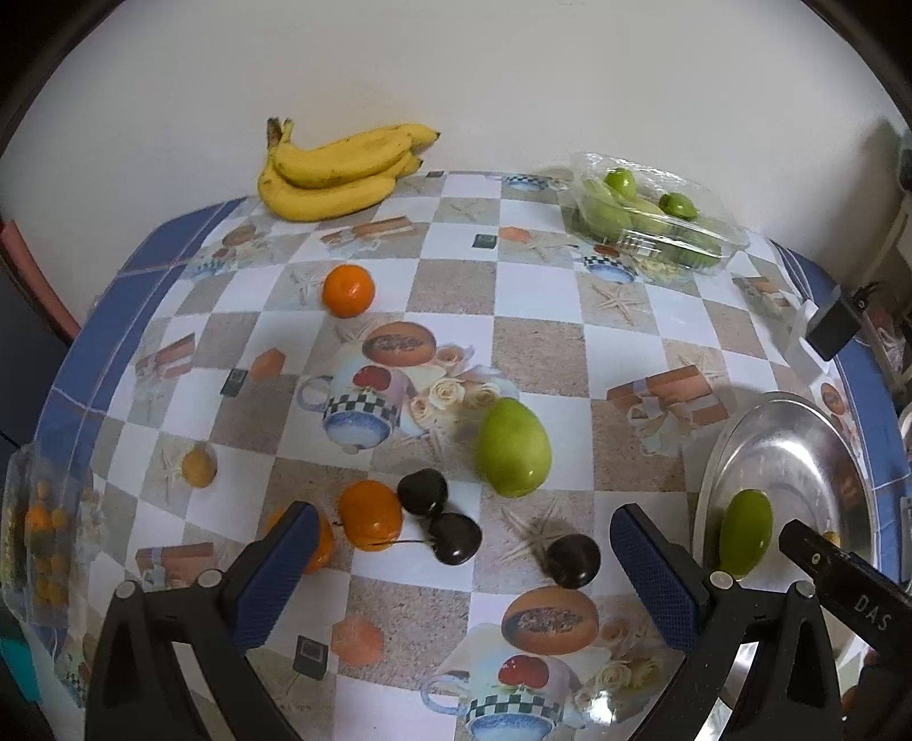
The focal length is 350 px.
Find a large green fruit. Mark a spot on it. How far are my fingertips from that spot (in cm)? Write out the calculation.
Where the fingertips would meet: pixel (461, 492), depth ≈ 13.1 cm
Large green fruit: pixel (513, 448), depth ≈ 16.9 cm
Ahead = object depth - fingertip depth = 16.9 - 13.1 = 3.8 cm
Right of the fingertips ≈ 2.5 cm
Down from the fingertips ≈ -1.2 cm
Distance = √(ahead² + right² + down²) = √(3.8² + 2.5² + (-1.2)²) = 4.7 cm
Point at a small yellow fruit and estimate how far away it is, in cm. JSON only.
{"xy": [200, 465], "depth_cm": 18.1}
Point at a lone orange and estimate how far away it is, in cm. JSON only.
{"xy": [348, 291], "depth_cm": 23.2}
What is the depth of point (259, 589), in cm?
6.5
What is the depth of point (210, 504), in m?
0.186
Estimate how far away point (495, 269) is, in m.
0.275
